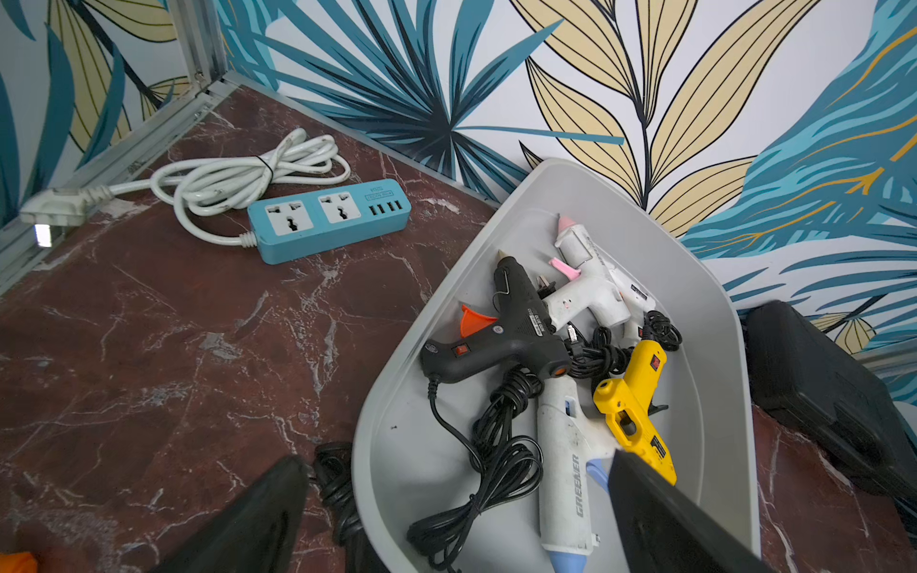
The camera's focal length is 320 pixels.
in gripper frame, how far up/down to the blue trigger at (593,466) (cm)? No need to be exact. down by 20 cm
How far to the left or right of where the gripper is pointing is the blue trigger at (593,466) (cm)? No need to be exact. right by 13 cm
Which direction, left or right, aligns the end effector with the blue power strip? left
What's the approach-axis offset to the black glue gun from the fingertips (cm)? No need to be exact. 19 cm
